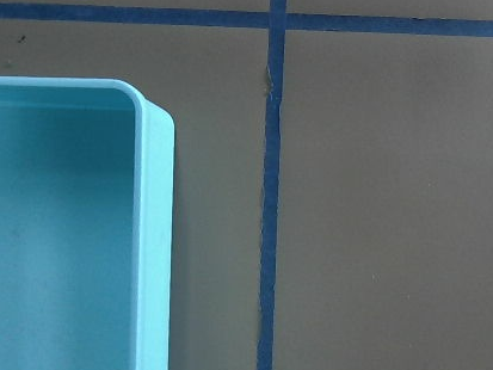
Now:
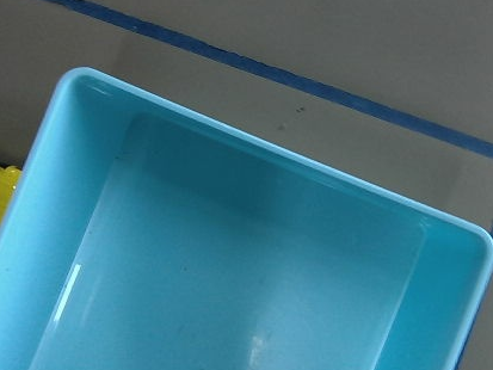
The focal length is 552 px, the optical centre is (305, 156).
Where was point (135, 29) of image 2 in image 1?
out of view
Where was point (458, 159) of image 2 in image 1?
[208, 39]
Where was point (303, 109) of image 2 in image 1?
[24, 37]
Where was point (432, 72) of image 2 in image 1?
out of view
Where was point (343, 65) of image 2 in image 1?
out of view
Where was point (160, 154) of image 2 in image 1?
out of view
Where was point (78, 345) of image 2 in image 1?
out of view
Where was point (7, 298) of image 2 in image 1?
out of view
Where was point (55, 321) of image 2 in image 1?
out of view
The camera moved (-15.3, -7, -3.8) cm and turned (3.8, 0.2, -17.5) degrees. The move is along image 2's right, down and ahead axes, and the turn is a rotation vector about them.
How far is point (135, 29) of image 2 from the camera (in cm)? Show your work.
Same point in image 1: out of view, so can't triangulate
Depth: about 39.8 cm
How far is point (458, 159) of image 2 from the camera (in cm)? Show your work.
Same point in image 1: (208, 39)
Lens distortion: small
Corrected for the turn = (208, 39) rotated by (-3.8, -0.2, 17.5) degrees = (241, 53)
Shift in x = 241 - 458 = -217 px
Pixels from centre = 241 - 305 = -64 px
Depth = (focal length * move right - pixels from centre * move ahead) / shift = (552 * (-15.3) - (-64) * (-3.8)) / (-217) = (-8445.6 - 243.2) / (-217) = -8688.8 / (-217) = 40.0 cm
